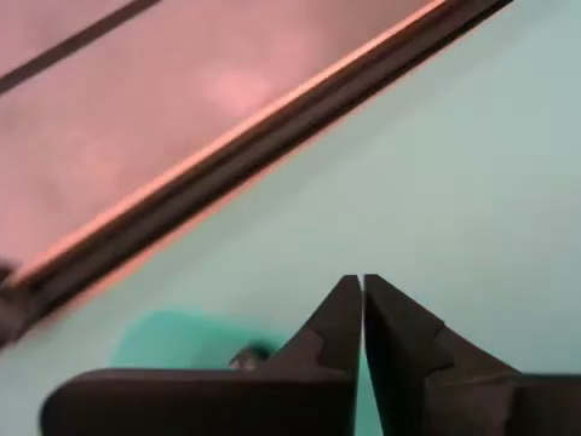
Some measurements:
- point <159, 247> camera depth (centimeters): 26.6
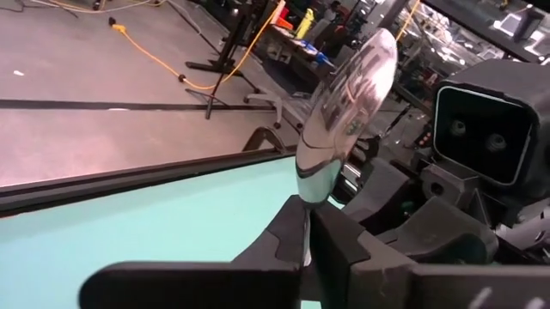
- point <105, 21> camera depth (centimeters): 276.2
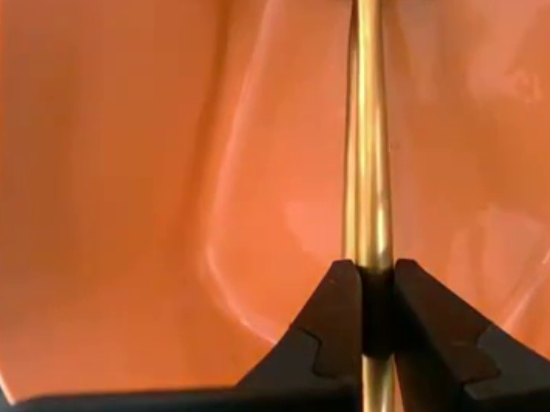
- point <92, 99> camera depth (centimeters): 14.4
